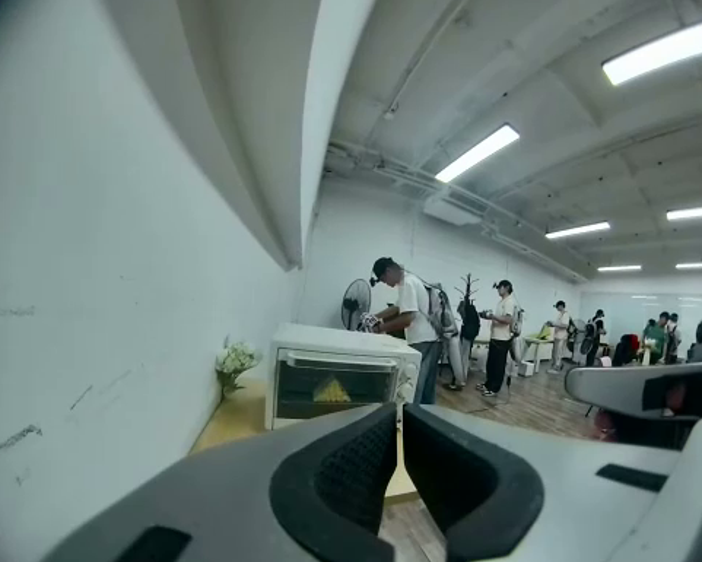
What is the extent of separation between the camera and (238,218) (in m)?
0.67

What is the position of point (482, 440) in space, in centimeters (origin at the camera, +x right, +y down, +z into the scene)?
(4.4, 5.6, 5.6)

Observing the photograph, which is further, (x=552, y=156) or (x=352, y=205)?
(x=352, y=205)

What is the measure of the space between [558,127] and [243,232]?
10.202 ft

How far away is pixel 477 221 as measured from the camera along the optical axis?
3.59 m

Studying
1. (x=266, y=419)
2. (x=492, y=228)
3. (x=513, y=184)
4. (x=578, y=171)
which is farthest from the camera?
(x=492, y=228)

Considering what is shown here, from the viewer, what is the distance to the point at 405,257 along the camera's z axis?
378.7cm

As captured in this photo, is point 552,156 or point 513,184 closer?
point 552,156

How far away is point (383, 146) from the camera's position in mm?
2773

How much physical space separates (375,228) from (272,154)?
3319 millimetres

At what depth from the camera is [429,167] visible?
9.934ft

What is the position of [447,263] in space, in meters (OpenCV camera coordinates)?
(1.802, -0.354, 3.896)

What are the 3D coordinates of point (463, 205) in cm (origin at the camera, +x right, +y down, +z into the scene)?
(185.0, -132.8, 333.5)

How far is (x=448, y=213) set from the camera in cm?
365.5

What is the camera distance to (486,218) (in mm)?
3552

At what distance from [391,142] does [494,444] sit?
3253 mm

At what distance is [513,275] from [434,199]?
8.669ft

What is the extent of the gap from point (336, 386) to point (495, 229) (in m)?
4.32

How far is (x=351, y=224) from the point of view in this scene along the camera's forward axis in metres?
3.71

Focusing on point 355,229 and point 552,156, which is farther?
point 355,229

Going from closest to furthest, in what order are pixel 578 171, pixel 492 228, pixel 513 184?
1. pixel 578 171
2. pixel 513 184
3. pixel 492 228

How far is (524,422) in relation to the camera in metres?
1.71

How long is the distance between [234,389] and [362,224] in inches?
133.33
